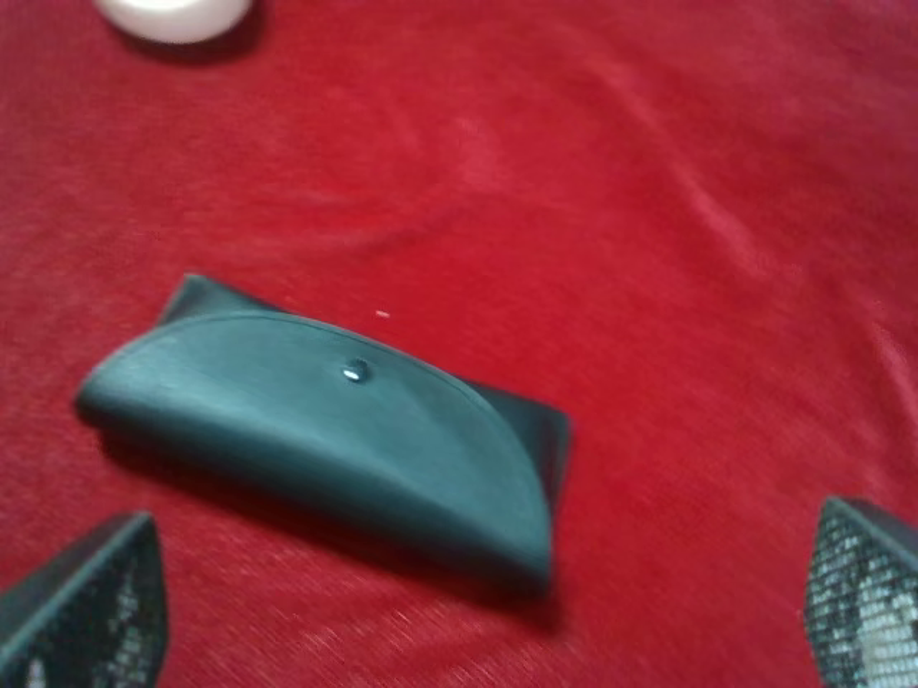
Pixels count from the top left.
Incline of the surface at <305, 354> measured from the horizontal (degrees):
12
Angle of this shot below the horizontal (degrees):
69
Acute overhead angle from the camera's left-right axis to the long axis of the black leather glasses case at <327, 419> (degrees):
20
